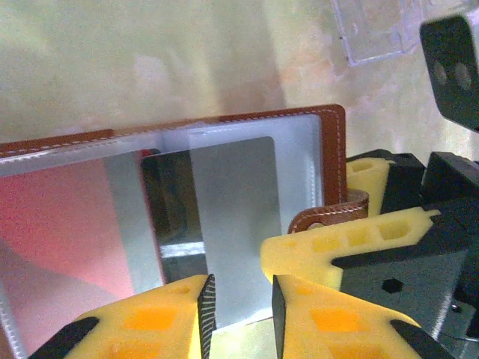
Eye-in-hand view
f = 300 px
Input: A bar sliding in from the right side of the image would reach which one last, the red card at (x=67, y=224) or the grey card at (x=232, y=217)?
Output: The red card.
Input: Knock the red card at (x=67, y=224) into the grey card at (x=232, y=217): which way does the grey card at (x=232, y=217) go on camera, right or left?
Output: Right.
